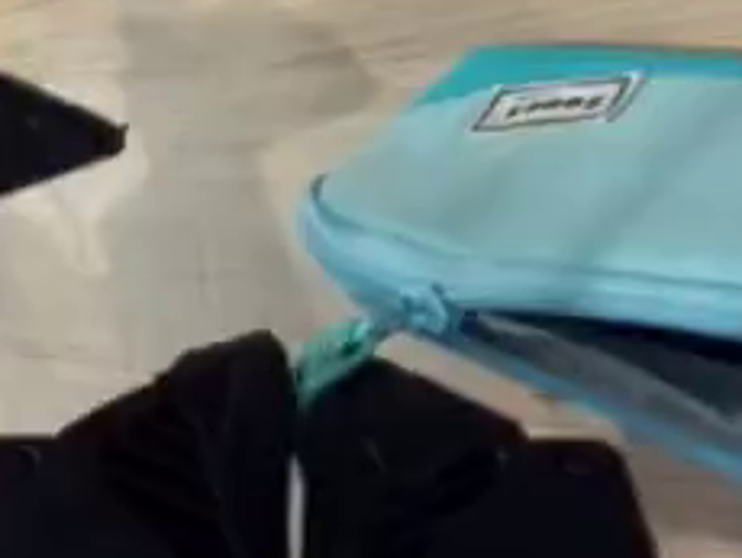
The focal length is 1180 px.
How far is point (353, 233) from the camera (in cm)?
24.0
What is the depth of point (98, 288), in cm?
40.9
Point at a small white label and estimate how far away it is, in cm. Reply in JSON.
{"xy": [562, 104], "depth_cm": 26.0}
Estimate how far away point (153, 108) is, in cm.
38.4
